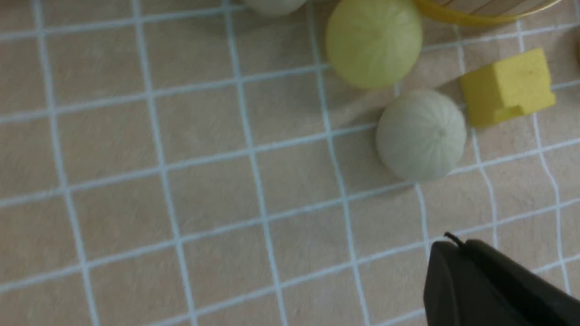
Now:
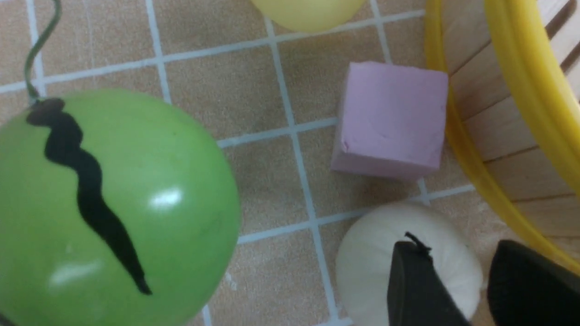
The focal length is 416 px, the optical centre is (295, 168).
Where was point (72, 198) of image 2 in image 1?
out of view
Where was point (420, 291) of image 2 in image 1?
on the gripper
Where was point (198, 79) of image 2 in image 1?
out of view
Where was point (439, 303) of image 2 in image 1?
on the gripper
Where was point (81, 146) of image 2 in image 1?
out of view
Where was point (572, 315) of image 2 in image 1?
on the gripper
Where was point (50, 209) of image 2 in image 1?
out of view
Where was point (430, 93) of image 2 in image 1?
out of view
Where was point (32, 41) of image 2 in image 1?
out of view
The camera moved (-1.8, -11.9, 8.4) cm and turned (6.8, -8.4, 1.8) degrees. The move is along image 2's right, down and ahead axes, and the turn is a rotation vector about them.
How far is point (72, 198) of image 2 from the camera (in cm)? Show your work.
In image 1: out of view, so can't triangulate
Estimated depth: about 9.5 cm
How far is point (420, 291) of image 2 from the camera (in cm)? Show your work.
In image 1: it moves with the camera, so can't triangulate
Estimated depth: about 9.1 cm
